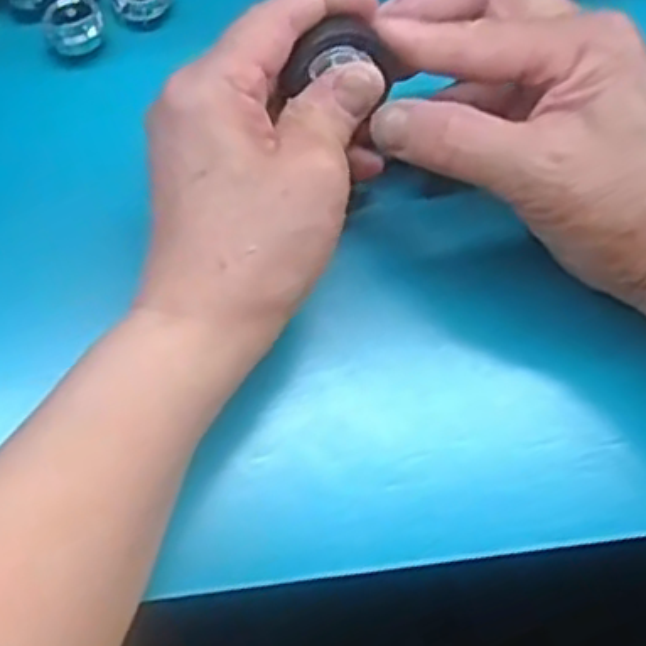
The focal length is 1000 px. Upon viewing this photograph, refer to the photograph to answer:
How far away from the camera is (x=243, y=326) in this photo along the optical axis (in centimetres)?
29.9

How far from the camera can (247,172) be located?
0.297 metres

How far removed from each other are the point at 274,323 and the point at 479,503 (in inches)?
3.87

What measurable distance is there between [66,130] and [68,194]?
28 millimetres

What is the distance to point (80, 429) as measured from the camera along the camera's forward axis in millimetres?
279

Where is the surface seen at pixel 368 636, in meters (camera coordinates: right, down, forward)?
(0.024, 0.175, 0.565)

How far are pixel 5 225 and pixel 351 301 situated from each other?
135 millimetres

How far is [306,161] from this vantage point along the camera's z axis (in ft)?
0.997

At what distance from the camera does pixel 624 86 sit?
0.325 m

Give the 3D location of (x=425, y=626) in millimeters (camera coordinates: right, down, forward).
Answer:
(55, 169, 568)

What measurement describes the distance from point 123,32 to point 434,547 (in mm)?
237

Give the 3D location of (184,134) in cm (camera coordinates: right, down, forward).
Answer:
(-4.2, -5.7, 29.9)

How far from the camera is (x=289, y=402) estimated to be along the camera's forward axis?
346mm

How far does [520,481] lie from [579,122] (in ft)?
0.393

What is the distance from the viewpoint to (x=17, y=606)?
257 millimetres

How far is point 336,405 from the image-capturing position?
0.349m

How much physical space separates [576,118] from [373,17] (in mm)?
76

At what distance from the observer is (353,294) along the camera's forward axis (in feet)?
1.204
